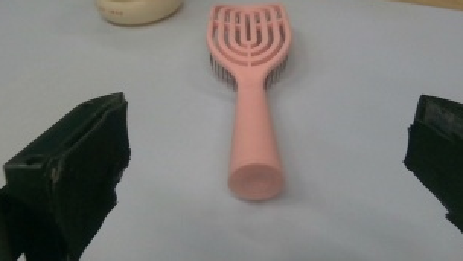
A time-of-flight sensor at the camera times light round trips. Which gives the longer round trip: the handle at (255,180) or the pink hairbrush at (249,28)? the pink hairbrush
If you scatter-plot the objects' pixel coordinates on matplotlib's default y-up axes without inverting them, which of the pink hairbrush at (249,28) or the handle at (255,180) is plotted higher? the handle
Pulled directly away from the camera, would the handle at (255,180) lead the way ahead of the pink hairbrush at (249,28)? no
